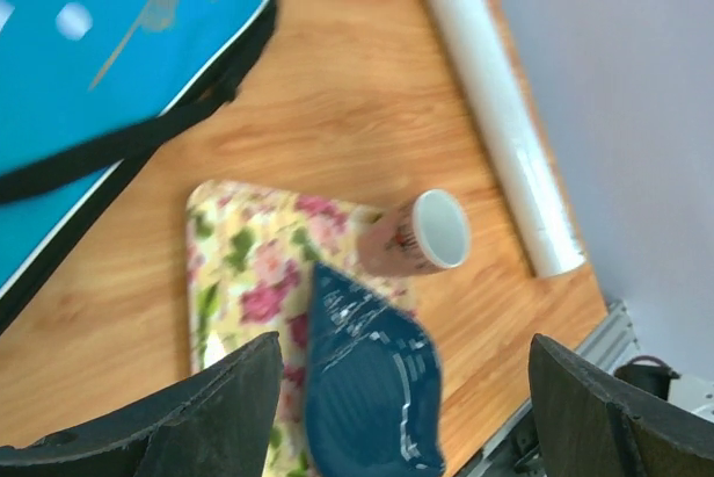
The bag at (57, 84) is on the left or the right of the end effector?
The answer is left.
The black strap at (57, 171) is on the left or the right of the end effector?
The answer is left.
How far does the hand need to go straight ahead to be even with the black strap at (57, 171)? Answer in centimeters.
Looks like 14.9 centimeters.
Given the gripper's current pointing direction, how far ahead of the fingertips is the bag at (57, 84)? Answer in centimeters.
Roughly 19.2 centimeters ahead of the tips.
